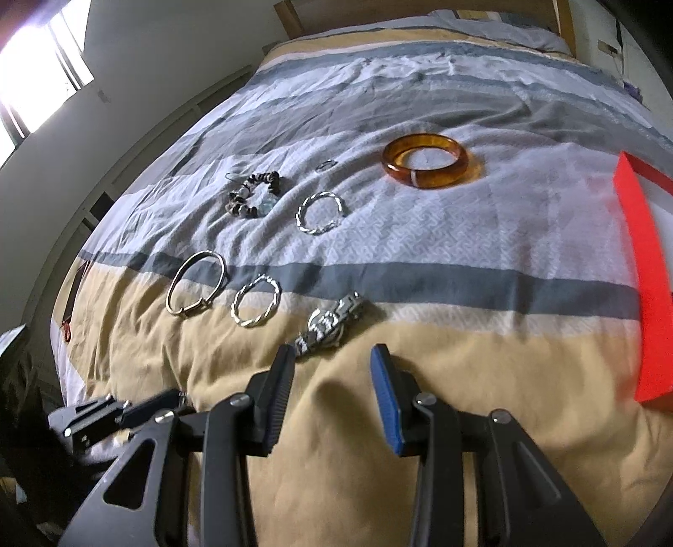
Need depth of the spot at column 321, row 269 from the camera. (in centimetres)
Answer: Approximately 16.7 centimetres.
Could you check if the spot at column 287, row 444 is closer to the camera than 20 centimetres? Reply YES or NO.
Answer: YES
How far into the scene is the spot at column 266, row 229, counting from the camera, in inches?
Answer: Somewhere near 8.1 inches.
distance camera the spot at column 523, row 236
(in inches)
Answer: It's roughly 5.1 inches from the lens.
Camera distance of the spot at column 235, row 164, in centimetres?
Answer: 30.6 centimetres, roughly.
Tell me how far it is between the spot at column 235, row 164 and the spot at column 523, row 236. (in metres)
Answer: Somewhere around 0.335 metres.
